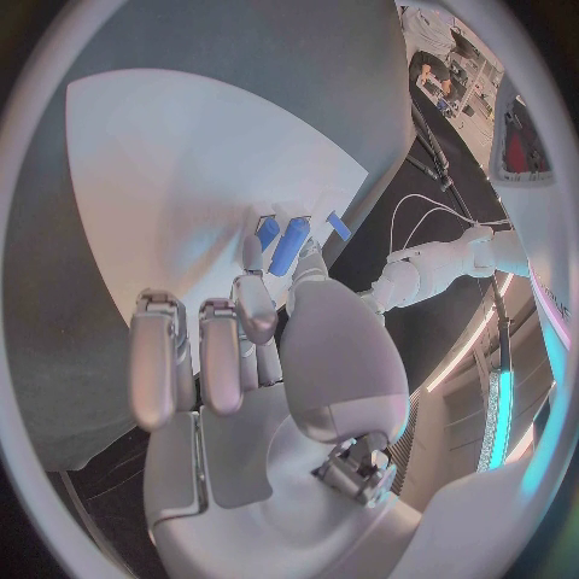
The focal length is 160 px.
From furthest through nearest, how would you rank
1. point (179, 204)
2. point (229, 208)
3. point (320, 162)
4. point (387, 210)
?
point (387, 210)
point (320, 162)
point (229, 208)
point (179, 204)

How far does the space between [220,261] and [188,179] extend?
0.246 ft

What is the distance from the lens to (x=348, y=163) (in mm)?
187

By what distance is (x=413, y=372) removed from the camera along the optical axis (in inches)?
34.91

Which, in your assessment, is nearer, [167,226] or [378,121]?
[167,226]

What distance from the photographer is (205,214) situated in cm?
9.7

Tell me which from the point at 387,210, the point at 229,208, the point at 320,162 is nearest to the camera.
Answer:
the point at 229,208

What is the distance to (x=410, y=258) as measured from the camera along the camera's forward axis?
32.4 cm

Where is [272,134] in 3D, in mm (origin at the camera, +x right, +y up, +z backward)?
(-8, 81, -89)

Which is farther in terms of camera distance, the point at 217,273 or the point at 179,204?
the point at 217,273

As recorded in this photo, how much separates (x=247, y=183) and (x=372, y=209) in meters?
0.69

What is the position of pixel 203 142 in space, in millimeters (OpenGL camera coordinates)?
(-41, 59, -65)

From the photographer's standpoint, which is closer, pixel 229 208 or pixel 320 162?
pixel 229 208

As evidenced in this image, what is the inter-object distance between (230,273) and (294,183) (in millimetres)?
97

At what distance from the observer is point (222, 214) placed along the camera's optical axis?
0.11 m

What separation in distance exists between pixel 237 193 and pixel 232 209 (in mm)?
11

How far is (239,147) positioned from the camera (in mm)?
81

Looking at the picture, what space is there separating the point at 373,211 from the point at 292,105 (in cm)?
69.1

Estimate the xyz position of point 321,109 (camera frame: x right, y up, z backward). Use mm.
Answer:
(30, 115, -98)

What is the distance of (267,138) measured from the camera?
0.292 feet

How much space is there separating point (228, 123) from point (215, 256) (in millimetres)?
86

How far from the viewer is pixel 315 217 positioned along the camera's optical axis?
0.23m

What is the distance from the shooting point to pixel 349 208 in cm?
33.4
